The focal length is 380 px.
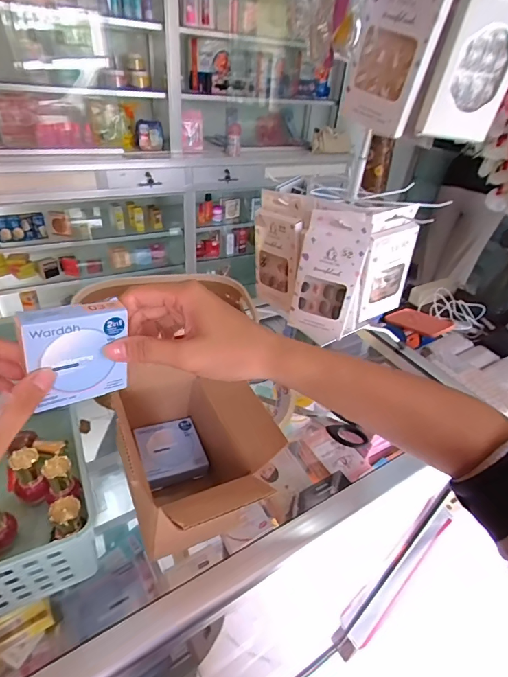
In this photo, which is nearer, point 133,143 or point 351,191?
point 351,191

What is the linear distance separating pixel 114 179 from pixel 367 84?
1.432m

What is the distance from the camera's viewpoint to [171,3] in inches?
56.04

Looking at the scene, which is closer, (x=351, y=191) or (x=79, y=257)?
(x=351, y=191)

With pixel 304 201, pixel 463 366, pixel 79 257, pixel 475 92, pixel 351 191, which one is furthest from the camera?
pixel 79 257

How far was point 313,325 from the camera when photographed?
467 millimetres

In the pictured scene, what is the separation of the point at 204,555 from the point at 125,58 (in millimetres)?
1853

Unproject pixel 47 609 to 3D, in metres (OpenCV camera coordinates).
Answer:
(-0.250, 0.327, 0.460)

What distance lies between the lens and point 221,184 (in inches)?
69.38

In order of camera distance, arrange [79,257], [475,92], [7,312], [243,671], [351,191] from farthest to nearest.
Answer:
[7,312] > [79,257] > [243,671] > [351,191] > [475,92]

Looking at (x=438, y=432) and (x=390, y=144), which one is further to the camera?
(x=390, y=144)

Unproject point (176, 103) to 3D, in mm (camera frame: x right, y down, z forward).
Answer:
(-334, -1006, 1632)

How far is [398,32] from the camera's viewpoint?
1.045ft

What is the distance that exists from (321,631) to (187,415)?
112.9 centimetres

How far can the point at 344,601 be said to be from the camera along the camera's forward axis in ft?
3.809

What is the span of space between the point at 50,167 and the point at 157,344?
159.3 cm

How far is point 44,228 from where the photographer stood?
156.0cm

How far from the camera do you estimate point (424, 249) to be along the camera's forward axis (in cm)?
244.1

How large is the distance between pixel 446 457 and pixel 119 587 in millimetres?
370

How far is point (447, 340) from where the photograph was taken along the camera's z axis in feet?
2.810

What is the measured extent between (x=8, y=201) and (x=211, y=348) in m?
1.689

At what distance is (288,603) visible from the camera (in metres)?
1.208

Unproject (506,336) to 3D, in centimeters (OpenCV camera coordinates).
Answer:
(66.6, -0.5, 100.7)
